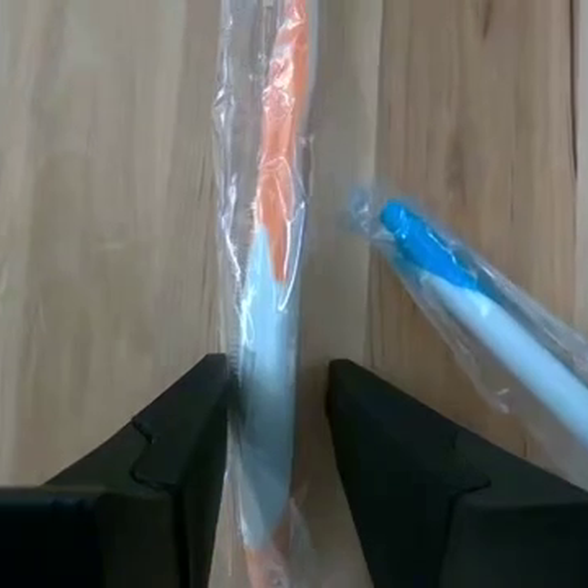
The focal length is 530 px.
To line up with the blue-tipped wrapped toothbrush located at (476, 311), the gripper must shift right.
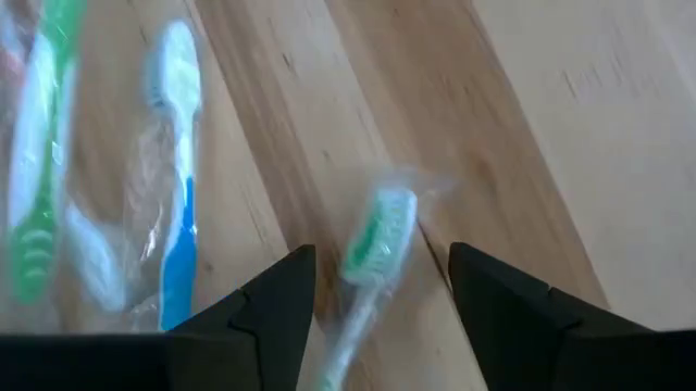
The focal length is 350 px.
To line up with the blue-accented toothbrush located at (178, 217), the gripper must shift left.
